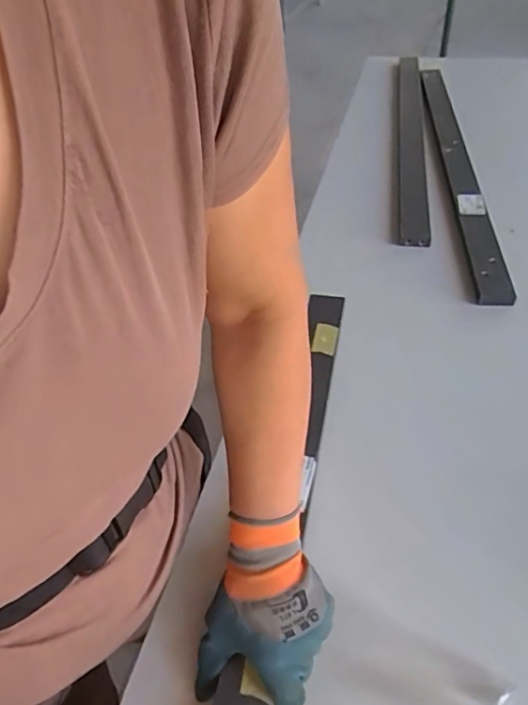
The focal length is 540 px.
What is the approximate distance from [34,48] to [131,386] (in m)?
0.14

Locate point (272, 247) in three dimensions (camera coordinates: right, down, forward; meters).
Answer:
(0.006, -0.071, 0.362)

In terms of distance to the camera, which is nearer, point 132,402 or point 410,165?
point 132,402

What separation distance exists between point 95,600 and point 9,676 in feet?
0.22

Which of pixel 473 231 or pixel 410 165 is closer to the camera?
pixel 473 231

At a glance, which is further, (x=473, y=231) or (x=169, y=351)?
(x=473, y=231)

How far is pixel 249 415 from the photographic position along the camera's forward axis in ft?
1.42

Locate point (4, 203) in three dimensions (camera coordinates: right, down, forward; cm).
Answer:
(-9.4, -5.4, 19.4)

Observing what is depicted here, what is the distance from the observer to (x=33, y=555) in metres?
0.27

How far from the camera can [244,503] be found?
1.448 ft

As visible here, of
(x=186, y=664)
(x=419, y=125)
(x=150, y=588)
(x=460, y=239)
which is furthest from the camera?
(x=419, y=125)

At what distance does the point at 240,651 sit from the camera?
0.45m

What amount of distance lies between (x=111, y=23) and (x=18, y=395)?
5.65 inches

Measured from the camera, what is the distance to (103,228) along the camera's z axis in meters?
0.21

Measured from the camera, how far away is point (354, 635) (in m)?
0.50

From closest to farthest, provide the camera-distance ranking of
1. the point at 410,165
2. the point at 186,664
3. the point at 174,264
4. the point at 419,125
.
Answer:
the point at 174,264 → the point at 186,664 → the point at 410,165 → the point at 419,125

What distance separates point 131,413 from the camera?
0.846 feet

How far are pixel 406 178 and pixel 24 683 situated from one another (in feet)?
3.35

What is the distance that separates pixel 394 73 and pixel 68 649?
1.58 meters

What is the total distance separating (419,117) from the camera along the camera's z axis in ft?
4.22

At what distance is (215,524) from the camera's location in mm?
619

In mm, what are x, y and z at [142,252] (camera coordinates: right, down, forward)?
(-52, -43, 230)

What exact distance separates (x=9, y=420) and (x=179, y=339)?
8.5cm
